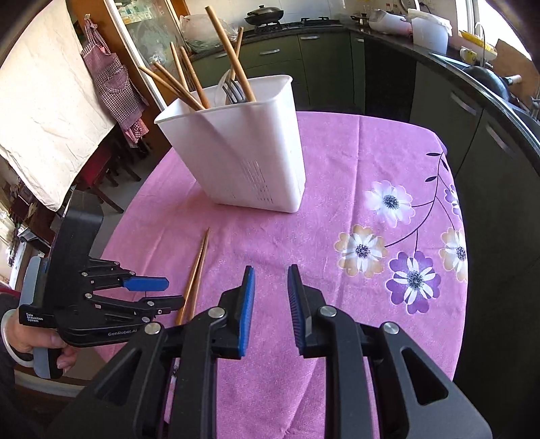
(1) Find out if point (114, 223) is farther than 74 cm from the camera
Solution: Yes
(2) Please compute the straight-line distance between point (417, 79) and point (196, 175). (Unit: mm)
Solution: 925 mm
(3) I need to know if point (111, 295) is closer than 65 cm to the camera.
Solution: Yes
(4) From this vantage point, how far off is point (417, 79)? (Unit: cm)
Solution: 52.6 cm
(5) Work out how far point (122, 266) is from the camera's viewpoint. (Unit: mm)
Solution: 290 mm
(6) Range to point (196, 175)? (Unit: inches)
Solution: 10.0 in
